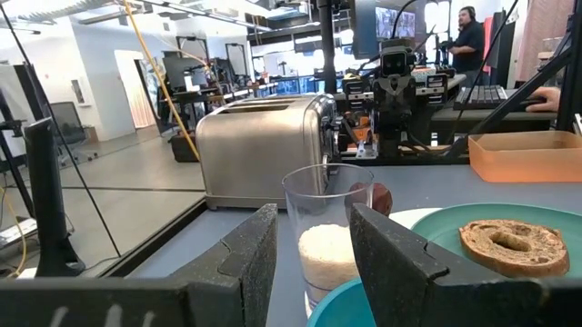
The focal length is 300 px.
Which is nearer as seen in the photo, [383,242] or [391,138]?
[383,242]

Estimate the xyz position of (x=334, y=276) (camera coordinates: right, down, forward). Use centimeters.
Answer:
(4.0, 10.7, 28.7)

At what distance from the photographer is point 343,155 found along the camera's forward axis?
850mm

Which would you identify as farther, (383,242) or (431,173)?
(431,173)

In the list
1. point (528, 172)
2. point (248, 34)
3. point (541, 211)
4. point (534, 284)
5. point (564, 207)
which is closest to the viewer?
point (534, 284)

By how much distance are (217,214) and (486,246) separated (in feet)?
1.517

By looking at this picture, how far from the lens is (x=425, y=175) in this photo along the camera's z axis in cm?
70.3

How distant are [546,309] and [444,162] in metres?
0.822

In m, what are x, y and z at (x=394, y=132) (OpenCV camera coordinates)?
(0.258, -0.089, 0.752)

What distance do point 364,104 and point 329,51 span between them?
68.3cm

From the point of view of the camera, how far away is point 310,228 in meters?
0.277

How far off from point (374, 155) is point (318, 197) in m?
0.589

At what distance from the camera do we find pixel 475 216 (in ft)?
1.433

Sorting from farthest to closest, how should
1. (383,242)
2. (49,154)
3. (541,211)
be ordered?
(49,154), (541,211), (383,242)

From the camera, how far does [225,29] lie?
5340 millimetres

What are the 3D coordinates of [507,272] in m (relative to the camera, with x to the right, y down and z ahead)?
(0.238, 0.118, 0.323)

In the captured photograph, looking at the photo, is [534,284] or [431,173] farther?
[431,173]

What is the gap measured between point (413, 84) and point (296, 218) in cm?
43.5

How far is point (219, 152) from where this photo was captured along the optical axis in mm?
572

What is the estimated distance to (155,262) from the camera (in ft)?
1.510

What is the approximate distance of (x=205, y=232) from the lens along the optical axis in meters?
0.541

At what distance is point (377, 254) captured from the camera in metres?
0.080

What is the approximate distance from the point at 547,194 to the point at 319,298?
520 mm
